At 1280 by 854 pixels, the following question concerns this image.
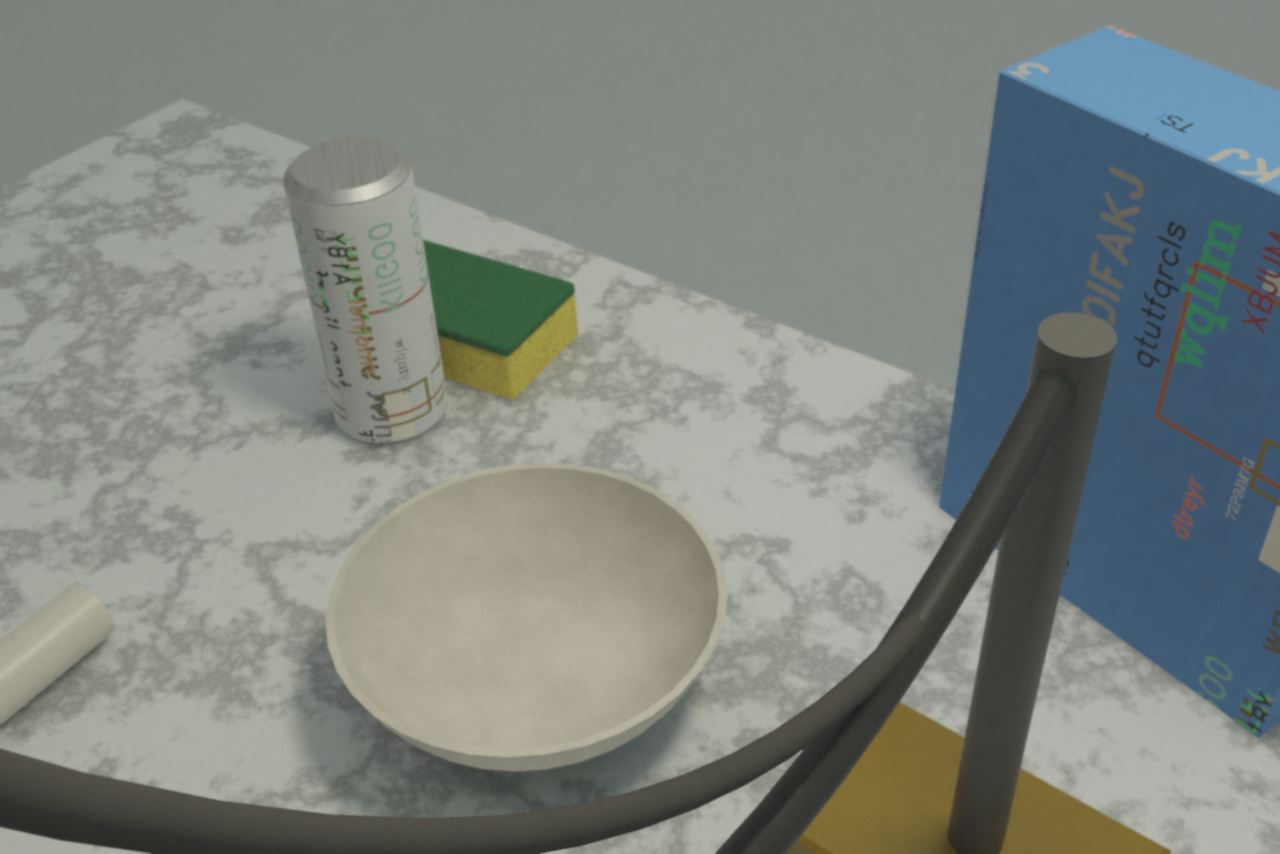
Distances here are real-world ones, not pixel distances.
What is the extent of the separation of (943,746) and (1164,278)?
0.175m

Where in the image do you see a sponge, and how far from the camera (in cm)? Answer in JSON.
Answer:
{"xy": [497, 319], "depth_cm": 66.8}

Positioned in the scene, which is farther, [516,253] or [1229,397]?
[516,253]

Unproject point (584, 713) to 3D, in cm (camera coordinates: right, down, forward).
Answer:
(-2.1, 10.6, 51.9)

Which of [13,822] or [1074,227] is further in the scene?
[1074,227]

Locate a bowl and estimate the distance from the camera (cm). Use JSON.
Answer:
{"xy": [527, 614], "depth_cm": 55.8}

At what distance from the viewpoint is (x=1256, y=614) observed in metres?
0.480

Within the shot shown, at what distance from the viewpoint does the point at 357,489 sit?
2.053 feet

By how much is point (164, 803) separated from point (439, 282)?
56.8 centimetres

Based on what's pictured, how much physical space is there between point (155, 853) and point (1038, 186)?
0.407m

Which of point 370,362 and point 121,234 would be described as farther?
point 121,234

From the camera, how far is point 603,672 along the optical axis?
1.751 ft

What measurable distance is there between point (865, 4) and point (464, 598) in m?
2.236

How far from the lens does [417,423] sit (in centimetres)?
64.3

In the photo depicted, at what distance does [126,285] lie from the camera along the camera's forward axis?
76.1 centimetres

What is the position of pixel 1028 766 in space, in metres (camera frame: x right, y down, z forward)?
(0.138, 0.121, 0.499)

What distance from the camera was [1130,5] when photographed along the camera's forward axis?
2528 mm

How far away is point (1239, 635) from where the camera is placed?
491 mm

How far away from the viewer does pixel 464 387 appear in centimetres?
68.1
